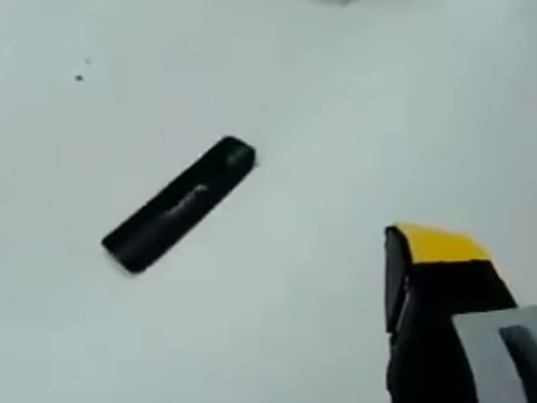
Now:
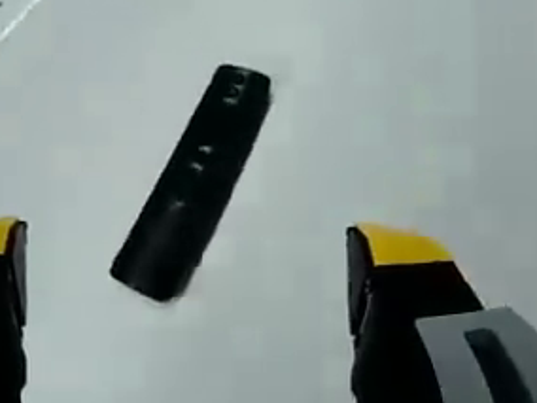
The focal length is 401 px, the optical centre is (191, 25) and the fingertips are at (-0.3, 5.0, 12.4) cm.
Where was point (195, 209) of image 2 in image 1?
[177, 221]
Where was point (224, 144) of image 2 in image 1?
[211, 186]
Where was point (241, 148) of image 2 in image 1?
[219, 192]
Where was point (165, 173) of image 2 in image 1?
[164, 192]
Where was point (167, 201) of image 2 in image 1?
[161, 210]
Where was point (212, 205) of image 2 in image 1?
[188, 222]
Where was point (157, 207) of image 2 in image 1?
[152, 211]
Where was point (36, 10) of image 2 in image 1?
[100, 72]
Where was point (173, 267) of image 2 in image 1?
[150, 253]
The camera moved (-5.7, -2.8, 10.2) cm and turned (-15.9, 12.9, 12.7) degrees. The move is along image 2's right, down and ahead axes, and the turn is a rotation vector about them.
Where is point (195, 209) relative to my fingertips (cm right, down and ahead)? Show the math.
Same point in image 1: (177, 221)
Lens distortion: large, but it has little effect on this depth
Corrected for the turn = (177, 221) rotated by (15.9, -12.9, -12.7) degrees = (119, 108)
Shift in y = 108 − 209 = -101 px
Pixels from centre = 108 − 25 = 83 px
Depth = (focal length × move down − pixels from centre × move ahead) ÷ shift = (401 × (-2.8) − 83 × 10.2) ÷ (-101) = (-1122.8 − 846.6) ÷ (-101) = -1969.4 ÷ (-101) = 19.5 cm
Right of the camera ≈ 0.2 cm
Down from the camera ≈ 9.6 cm
From the fingertips = (right, down, depth) − fingertips = (0.2, 9.6, 19.5) − (-0.3, 5.0, 12.4) = (0.5, 4.6, 7.1) cm
Between the fingers? no
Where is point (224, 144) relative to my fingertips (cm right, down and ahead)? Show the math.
Same point in image 1: (211, 186)
Lens distortion: small
Corrected for the turn = (211, 186) rotated by (15.9, -12.9, -12.7) degrees = (143, 70)
Shift in x = 143 − 224 = -81 px
Pixels from centre = 143 − 191 = -48 px
Depth = (focal length × move right − pixels from centre × move ahead) ÷ shift = (401 × (-5.7) − (-48) × 10.2) ÷ (-81) = (-2285.7 − (-489.6)) ÷ (-81) = -1796.1 ÷ (-81) = 22.2 cm
Right of the camera ≈ 1.9 cm
Down from the camera ≈ 6.8 cm
From the fingertips = (right, down, depth) − fingertips = (1.9, 6.8, 22.2) − (-0.3, 5.0, 12.4) = (2.2, 1.8, 9.8) cm
Between the fingers? no
